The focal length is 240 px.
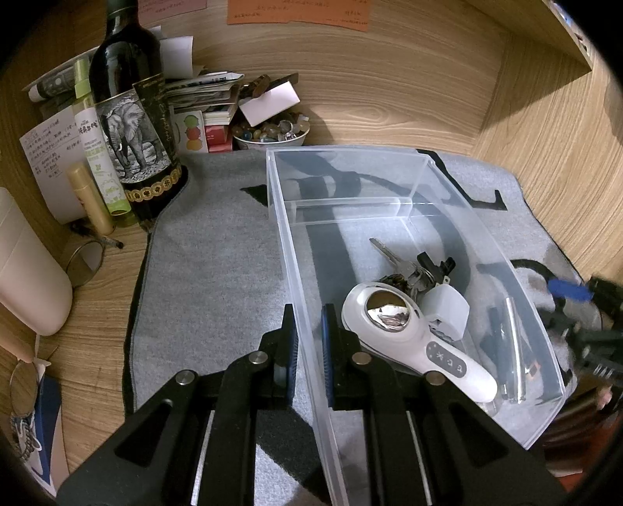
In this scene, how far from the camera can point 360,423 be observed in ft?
0.41

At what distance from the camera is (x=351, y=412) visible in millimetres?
131

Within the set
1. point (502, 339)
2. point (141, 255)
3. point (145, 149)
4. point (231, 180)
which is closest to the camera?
point (502, 339)

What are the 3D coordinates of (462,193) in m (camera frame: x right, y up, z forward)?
(0.235, 0.090, 0.310)

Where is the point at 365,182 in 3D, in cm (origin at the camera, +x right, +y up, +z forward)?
(5.3, 6.6, 22.0)

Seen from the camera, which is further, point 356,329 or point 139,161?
point 139,161

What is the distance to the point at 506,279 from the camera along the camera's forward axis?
0.13m

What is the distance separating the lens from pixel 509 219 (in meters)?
0.29

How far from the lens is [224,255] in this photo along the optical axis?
20.3 centimetres

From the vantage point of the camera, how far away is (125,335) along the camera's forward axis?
0.497 feet

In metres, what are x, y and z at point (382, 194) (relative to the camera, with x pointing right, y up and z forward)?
(0.074, 0.059, 0.234)

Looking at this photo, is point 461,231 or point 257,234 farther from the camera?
point 257,234

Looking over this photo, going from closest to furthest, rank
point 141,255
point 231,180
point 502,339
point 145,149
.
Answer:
point 502,339
point 145,149
point 141,255
point 231,180

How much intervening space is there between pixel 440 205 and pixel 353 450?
0.707ft

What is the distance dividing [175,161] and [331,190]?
0.513 feet

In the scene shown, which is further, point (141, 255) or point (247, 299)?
point (141, 255)

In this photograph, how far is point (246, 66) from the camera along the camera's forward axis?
0.855 ft

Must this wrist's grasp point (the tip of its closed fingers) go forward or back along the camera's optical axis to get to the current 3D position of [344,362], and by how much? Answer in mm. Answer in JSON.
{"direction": "back", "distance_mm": 53}

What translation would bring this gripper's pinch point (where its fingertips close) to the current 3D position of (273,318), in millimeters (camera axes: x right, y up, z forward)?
(-28, -15, 42)

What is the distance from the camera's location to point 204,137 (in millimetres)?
235

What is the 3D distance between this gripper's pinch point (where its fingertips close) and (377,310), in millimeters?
43

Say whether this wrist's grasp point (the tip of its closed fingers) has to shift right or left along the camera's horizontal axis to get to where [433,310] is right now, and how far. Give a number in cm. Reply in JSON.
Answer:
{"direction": "right", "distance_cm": 8.6}

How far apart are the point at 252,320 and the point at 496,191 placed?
448 millimetres

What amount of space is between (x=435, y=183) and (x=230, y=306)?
21.3 centimetres

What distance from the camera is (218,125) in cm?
23.2

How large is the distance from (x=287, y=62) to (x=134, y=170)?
10.30 inches

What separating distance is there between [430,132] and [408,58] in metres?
0.17
